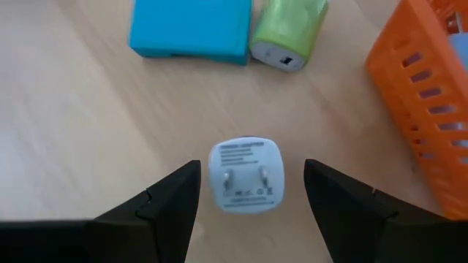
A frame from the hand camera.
[request] In normalised coordinates running from -1 at the left edge to +1 at the right edge, is the orange tray at (432, 95)'s horizontal coordinate positive or negative?
[reply] positive
[request] After rotating the image 180 degrees, does the teal block at (191, 29) appear to the left of the green cylinder at (288, 33)?
[reply] no
